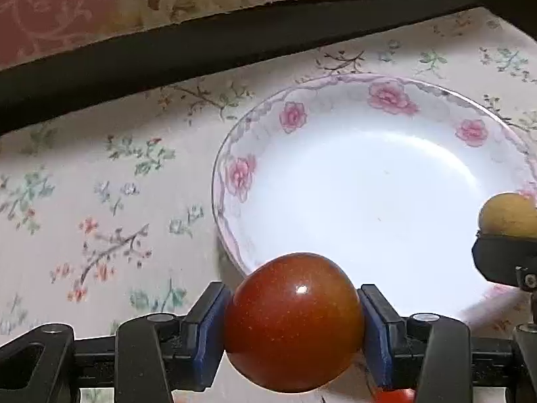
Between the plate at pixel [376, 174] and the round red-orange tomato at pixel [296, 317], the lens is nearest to the round red-orange tomato.
